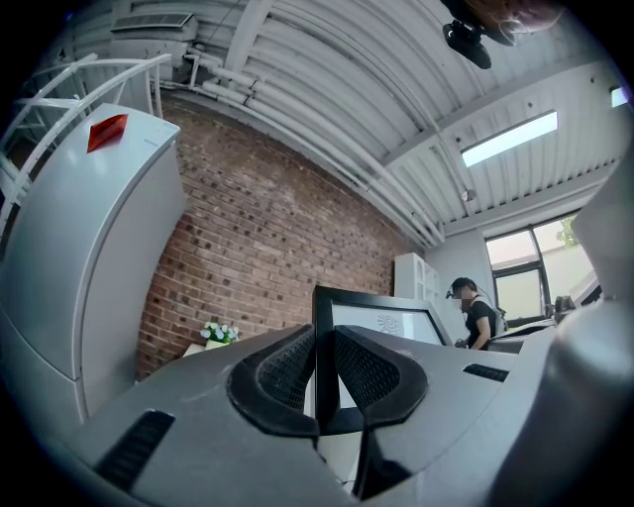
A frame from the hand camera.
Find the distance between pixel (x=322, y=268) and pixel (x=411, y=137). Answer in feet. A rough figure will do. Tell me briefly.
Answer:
Around 6 ft.
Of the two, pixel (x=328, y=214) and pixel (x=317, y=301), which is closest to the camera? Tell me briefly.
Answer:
Going with pixel (x=317, y=301).
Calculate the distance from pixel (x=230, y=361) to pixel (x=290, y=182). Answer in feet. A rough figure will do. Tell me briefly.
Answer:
Looks like 4 ft.
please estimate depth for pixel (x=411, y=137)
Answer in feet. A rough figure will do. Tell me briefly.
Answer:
Roughly 4 ft.
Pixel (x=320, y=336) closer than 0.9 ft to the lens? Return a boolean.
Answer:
true
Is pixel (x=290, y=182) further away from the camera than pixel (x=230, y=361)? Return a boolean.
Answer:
true
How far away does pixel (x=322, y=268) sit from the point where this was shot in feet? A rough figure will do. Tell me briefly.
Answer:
It's about 4 ft away.
